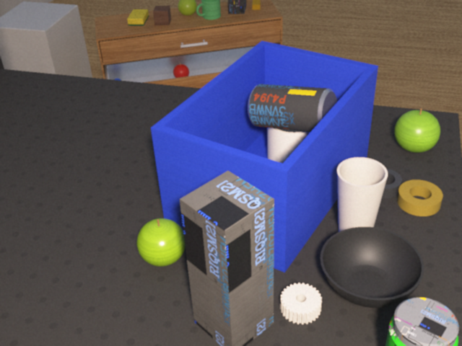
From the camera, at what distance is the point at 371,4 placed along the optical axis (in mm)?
3942

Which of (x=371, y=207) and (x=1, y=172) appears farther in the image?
(x=1, y=172)

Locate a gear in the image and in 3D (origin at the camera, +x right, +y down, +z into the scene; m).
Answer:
[300, 303], at (0.085, 0.160, 0.713)

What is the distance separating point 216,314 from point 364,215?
24.9 centimetres

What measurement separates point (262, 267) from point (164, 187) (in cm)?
23.8

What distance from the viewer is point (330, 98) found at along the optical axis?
2.769 ft

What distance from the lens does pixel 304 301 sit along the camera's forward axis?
71.6 cm

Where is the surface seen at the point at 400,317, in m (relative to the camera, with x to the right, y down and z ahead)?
(0.171, 0.147, 0.590)

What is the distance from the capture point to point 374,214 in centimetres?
78.4

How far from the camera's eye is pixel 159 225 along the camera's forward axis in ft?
2.538

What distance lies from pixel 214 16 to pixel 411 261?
6.263 feet

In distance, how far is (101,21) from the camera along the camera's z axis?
2.498m

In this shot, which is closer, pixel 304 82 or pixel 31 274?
pixel 31 274

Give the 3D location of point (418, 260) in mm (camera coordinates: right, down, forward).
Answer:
(235, 110, 730)

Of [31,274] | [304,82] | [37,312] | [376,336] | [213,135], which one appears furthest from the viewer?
[304,82]

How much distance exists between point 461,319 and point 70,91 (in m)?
0.861

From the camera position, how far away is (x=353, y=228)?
77.4cm

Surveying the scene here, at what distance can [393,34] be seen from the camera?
355.3cm
